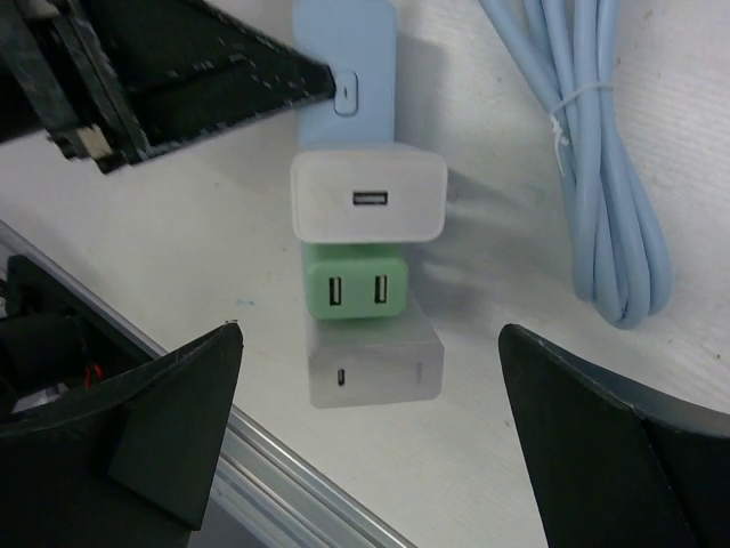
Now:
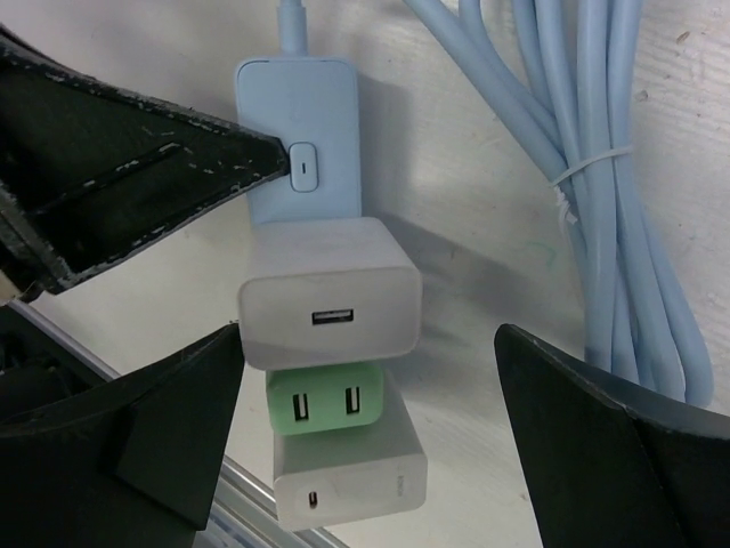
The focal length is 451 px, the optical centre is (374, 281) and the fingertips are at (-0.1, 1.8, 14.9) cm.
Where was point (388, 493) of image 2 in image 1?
[407, 380]
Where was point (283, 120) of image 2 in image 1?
[332, 50]
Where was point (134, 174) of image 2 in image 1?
[206, 77]
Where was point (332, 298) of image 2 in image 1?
[371, 180]
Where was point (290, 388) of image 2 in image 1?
[327, 270]
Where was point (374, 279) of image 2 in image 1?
[408, 165]
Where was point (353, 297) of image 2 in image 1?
[388, 179]
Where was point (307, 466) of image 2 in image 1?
[336, 348]
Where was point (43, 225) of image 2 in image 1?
[132, 103]
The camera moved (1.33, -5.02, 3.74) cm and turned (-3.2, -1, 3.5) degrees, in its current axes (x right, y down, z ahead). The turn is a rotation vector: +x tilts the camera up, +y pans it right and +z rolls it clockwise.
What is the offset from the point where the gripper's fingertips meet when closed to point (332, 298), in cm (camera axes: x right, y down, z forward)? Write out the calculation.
Same point in image 1: (371, 180)
Lens distortion: small
Without the rotation = (371, 180) rotated by (3.2, 1, -3.5) degrees = (372, 153)
Disparity in y = 153 − 298 = -145 px
Pixels from centre = 153 − 281 = -128 px
Depth = (focal length × move down − pixels from centre × move ahead) ÷ disparity = (451 × (-5.02) − (-128) × 3.74) ÷ (-145) = (-2264.02 − (-478.72)) ÷ (-145) = -1785.3 ÷ (-145) = 12.3 cm
Right of the camera = (x − centre x) × depth ÷ focal length = (332 − 374) × 12.3 ÷ 451 = -1.1 cm
Down from the camera = (y − centre y) × depth ÷ focal length = (298 − 281) × 12.3 ÷ 451 = 0.5 cm
From the fingertips = (right, down, depth) − fingertips = (-1.1, 0.5, 12.3) − (-0.1, 1.8, 14.9) = (-1.0, -1.3, -2.6) cm
Would closing now pinch that exact spot? no
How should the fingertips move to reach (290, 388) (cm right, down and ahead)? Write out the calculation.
Same point in image 1: (327, 270)
Lens distortion: small
Without the rotation = (327, 270) rotated by (3.2, 1, -3.5) degrees = (333, 247)
Disparity in y = 247 − 388 = -141 px
Pixels from centre = 247 − 281 = -34 px
Depth = (focal length × move down − pixels from centre × move ahead) ÷ disparity = (451 × (-5.02) − (-34) × 3.74) ÷ (-141) = (-2264.02 − (-127.16)) ÷ (-141) = -2136.86 ÷ (-141) = 15.2 cm
Right of the camera = (x − centre x) × depth ÷ focal length = (290 − 374) × 15.2 ÷ 451 = -2.8 cm
Down from the camera = (y − centre y) × depth ÷ focal length = (388 − 281) × 15.2 ÷ 451 = 3.6 cm
From the fingertips = (right, down, depth) − fingertips = (-2.8, 3.6, 15.2) − (-0.1, 1.8, 14.9) = (-2.7, 1.8, 0.3) cm
Would closing now pinch that exact spot? maybe
